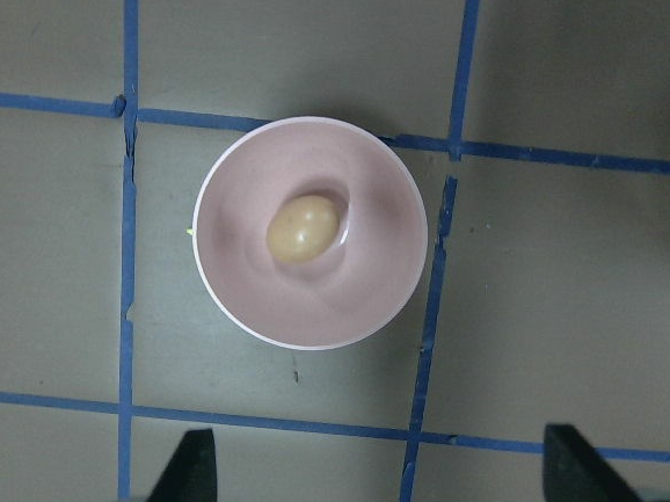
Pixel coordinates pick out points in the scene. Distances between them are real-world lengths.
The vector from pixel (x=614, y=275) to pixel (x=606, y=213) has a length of 4.9cm.
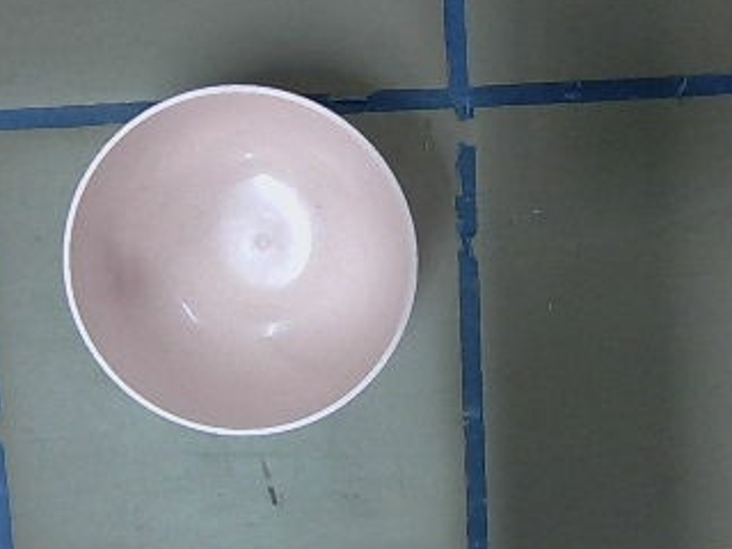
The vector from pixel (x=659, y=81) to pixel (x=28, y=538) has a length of 38.4cm.
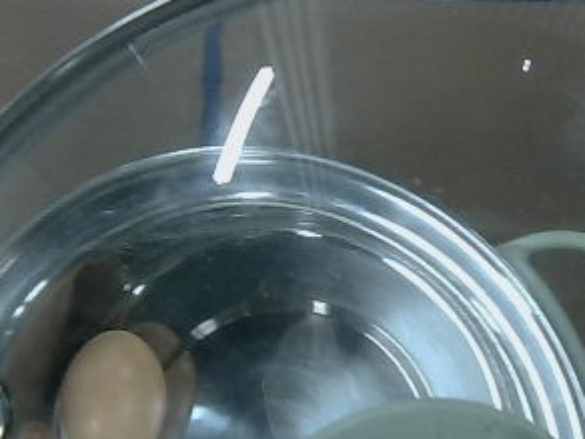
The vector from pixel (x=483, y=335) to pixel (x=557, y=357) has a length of 2.4cm.
